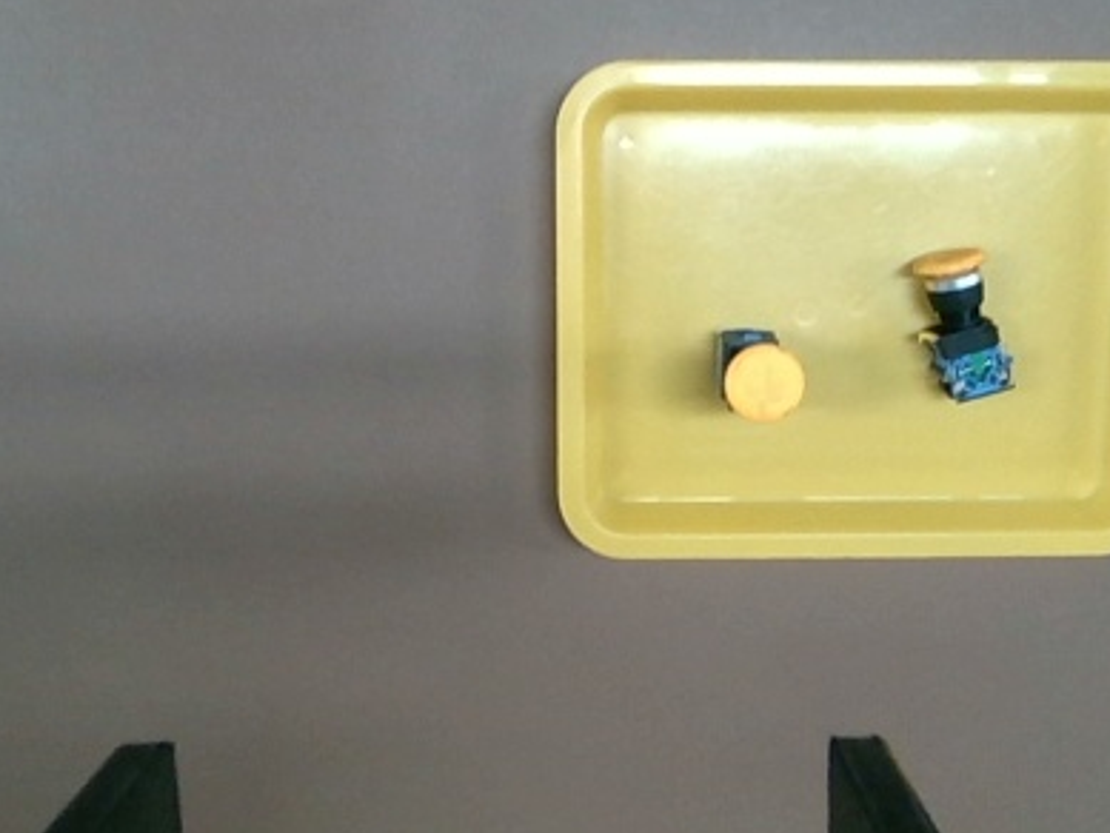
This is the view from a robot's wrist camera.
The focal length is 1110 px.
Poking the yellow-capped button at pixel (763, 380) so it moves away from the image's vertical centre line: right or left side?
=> Left.
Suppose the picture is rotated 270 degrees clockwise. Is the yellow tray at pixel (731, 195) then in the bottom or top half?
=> Top.
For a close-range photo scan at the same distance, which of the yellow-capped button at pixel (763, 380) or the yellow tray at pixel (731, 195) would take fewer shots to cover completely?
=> The yellow-capped button.
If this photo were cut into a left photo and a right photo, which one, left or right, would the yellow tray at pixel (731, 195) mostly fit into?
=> Right.
